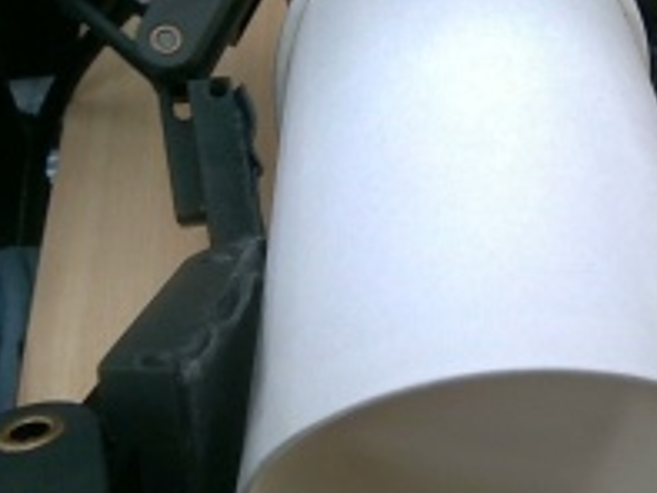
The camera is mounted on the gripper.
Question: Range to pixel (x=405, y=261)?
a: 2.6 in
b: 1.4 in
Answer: a: 2.6 in

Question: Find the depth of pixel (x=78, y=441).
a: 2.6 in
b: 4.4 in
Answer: a: 2.6 in

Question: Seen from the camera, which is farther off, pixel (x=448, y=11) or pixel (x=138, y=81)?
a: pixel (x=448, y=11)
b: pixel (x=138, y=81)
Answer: b: pixel (x=138, y=81)

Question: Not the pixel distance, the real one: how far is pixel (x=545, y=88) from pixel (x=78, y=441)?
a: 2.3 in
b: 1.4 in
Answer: a: 2.3 in

